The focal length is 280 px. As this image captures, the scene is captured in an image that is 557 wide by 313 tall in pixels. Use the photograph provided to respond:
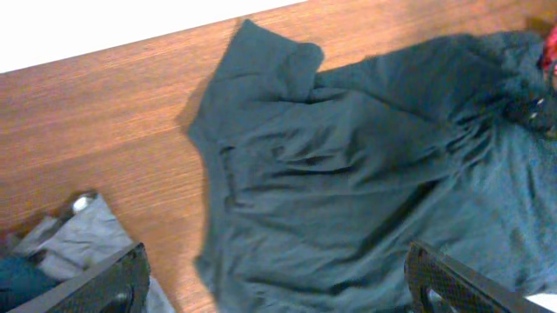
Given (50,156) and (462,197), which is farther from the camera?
(462,197)

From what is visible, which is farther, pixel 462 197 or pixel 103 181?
pixel 462 197

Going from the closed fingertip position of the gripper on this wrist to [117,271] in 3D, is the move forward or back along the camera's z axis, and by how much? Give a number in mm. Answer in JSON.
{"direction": "back", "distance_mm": 18}

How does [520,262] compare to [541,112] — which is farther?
[520,262]

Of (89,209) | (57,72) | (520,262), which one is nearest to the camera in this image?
(89,209)

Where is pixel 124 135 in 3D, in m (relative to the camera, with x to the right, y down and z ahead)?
(-0.222, -0.031, 0.402)

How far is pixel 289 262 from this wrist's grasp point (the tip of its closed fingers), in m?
0.330

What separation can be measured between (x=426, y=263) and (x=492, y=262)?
485mm

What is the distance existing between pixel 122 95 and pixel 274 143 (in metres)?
0.233

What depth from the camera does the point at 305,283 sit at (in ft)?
1.318

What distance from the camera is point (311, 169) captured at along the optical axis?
1.400 feet

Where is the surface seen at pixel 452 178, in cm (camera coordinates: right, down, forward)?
(28.2, 3.5, 45.5)

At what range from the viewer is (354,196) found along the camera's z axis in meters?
0.431

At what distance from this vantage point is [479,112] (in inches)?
18.45

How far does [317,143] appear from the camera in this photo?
43.5cm

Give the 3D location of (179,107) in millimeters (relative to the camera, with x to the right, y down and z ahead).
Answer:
(-147, -74, 418)

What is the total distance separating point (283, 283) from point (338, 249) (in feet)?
0.311

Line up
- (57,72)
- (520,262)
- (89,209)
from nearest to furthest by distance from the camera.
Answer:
1. (89,209)
2. (57,72)
3. (520,262)

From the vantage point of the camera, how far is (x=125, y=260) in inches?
3.22

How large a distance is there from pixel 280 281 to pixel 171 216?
7.06 inches

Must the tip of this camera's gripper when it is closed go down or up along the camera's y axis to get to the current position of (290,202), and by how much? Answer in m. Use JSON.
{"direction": "down", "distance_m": 0.033}

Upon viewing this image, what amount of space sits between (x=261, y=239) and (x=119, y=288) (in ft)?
1.098

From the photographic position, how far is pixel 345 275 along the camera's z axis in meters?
0.412

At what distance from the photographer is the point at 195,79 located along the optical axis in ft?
1.400

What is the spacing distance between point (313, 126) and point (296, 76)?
0.084 meters

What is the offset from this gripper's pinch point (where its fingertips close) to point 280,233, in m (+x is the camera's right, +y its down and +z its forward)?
(0.003, 0.076, 0.312)

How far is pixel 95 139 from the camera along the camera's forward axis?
396 mm
